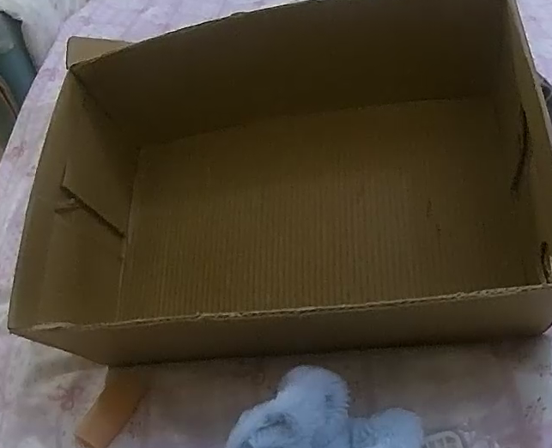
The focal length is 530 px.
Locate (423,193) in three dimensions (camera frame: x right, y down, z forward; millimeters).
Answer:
(92, -21, 326)

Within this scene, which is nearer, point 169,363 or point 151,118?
point 169,363

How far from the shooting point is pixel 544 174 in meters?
0.224

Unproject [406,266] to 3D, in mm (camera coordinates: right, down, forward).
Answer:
(77, 25, 305)

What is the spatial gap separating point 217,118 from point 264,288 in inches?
5.41

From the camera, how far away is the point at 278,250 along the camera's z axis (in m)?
0.336

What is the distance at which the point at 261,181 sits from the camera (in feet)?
1.201

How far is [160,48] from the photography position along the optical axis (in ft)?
1.048

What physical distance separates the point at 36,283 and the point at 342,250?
0.605 feet

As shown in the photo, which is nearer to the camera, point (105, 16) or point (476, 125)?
point (476, 125)

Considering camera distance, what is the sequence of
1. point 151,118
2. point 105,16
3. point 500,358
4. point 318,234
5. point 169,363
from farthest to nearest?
1. point 105,16
2. point 151,118
3. point 318,234
4. point 169,363
5. point 500,358

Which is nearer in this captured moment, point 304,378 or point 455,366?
point 304,378

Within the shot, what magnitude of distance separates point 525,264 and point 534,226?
0.034 metres

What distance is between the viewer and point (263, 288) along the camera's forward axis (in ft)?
1.067

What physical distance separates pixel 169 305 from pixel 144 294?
23 mm

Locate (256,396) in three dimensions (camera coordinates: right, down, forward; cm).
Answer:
(-1.2, 9.1, 27.2)

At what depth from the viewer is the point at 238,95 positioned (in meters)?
0.363

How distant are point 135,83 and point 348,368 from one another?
23.5 centimetres

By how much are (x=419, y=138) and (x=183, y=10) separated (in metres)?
0.571

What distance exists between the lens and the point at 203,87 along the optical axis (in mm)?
354

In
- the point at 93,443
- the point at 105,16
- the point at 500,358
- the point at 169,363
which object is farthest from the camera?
the point at 105,16

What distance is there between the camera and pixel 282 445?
19.9 cm

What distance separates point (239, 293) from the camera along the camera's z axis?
1.081 ft
